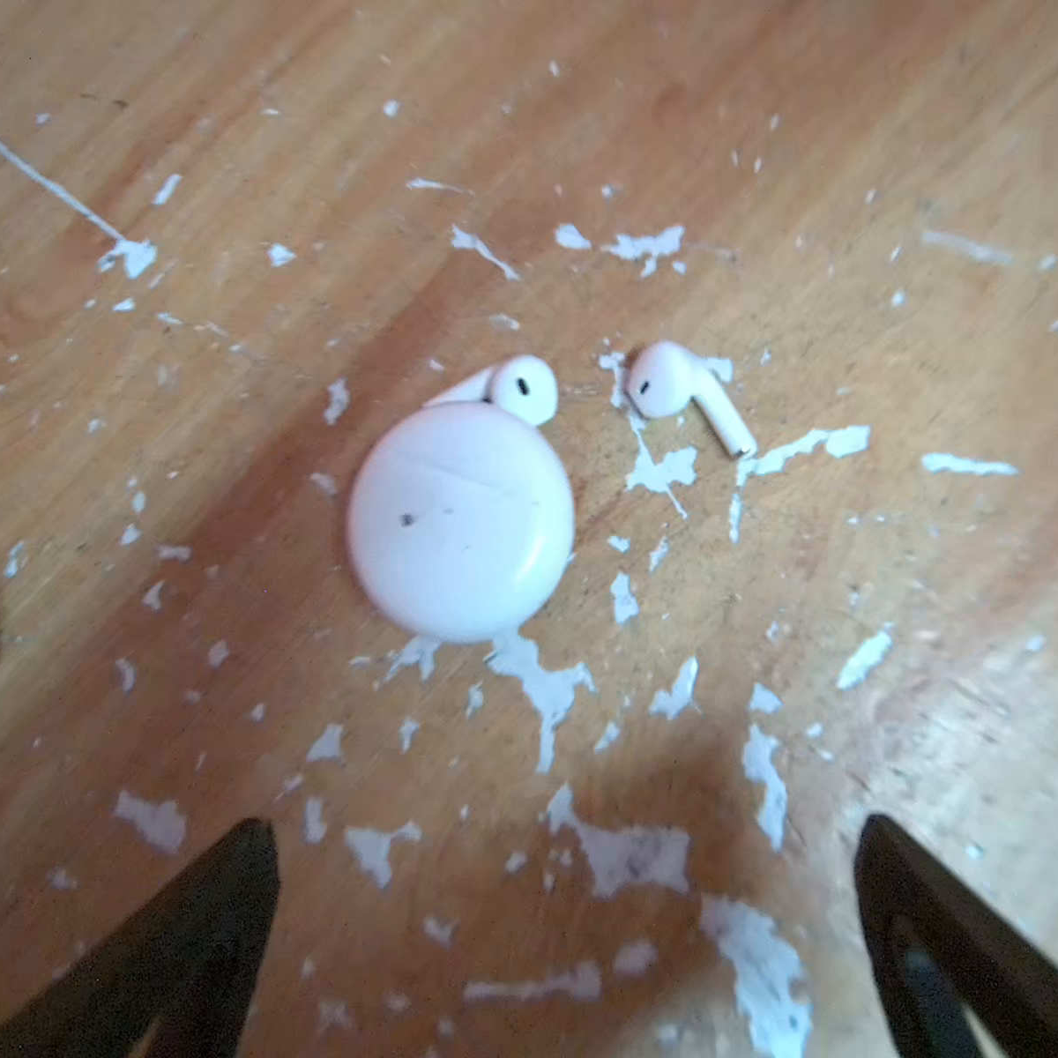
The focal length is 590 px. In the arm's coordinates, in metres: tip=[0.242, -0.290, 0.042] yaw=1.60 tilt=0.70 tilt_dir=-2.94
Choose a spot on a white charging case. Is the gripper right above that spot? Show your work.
White charging case: pixel (460, 516)
Spot straight below the gripper: (579, 795)
Offset right in the image ≈ -0.021 m
Offset up in the image ≈ 0.055 m
Image right, in the arm's axes = (cos(yaw), sin(yaw)) = (cos(1.60), sin(1.60)) = (-0.029, 1.000)
Image up, in the arm's axes = (-sin(yaw), cos(yaw)) = (-1.000, -0.029)
Move = offset right × image right + offset up × image up = -0.021 × (-0.029, 1.000) + 0.055 × (-1.000, -0.029) = (-0.054, -0.023) m
Goal = tip + move = (0.242, -0.290) + (-0.054, -0.023) = (0.188, -0.313) m
Distance to move = √((-0.054)² + (-0.023)²) = 0.059 m
Lined up (within 0.02 m)? 0.059 ≥ 0.02, so no
